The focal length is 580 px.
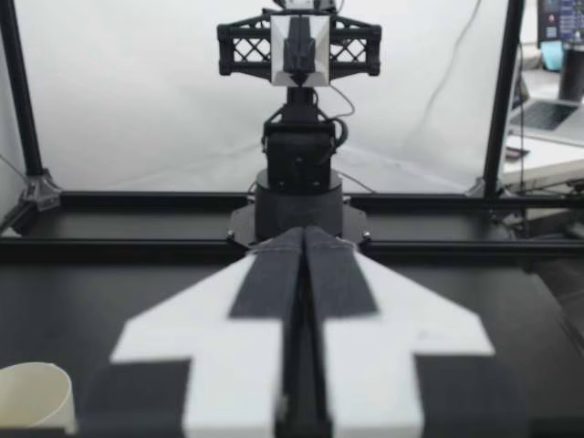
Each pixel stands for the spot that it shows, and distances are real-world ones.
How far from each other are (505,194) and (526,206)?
0.044 meters

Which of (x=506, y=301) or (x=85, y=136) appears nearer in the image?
(x=506, y=301)

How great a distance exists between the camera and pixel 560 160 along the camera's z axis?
3.823ft

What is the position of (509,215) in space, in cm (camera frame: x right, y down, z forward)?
(31.8, 0.0, 93.0)

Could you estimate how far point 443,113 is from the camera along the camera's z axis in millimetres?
1009

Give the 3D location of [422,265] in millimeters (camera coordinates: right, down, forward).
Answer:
(149, 66, 777)

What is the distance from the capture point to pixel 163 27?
91.2 centimetres

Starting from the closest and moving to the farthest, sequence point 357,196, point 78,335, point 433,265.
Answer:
point 78,335
point 433,265
point 357,196

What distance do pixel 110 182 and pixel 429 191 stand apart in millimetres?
562

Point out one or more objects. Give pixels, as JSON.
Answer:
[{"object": "thin black cable", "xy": [344, 128]}]

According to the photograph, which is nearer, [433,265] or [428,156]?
[433,265]

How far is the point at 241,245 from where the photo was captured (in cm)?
77.3

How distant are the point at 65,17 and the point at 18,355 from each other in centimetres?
52.6

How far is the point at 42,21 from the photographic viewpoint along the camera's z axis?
865 mm

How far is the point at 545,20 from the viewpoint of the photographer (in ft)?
5.460

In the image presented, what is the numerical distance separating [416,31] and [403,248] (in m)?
0.379

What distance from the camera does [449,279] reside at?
2.440 feet

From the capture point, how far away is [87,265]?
2.501 feet
